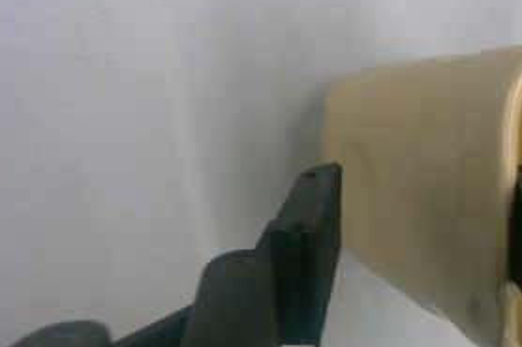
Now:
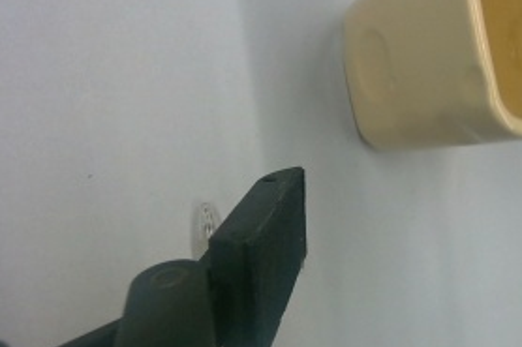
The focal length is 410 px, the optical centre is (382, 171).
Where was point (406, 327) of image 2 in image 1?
[104, 249]
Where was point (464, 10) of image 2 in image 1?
moved
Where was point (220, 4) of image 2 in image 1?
out of view
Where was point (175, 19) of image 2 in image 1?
out of view
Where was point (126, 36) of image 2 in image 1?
out of view
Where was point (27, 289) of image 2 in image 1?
out of view
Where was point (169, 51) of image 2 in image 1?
out of view
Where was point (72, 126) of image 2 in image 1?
out of view
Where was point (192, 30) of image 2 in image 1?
out of view
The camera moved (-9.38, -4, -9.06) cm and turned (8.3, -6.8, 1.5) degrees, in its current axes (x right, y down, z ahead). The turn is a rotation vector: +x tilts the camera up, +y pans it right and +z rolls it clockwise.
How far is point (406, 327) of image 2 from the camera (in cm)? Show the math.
In image 1: (104, 249)
Lens distortion: small
With the camera's turn undone = (104, 249) rotated by (-8.3, 6.8, -1.5) degrees = (164, 311)
Parallax in x = 164 - 406 = -242 px
Pixels from centre = 164 - 382 = -218 px
Depth = (focal length * move right - pixels from centre * move ahead) / parallax = (410 * (-9.38) - (-218) * (-9.06)) / (-242) = (-3845.8 - 1975.08) / (-242) = -5820.88 / (-242) = 24.1 cm
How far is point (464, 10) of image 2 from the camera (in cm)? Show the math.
In image 1: it moved, so can't triangulate
Estimated depth ~ 12.5 cm
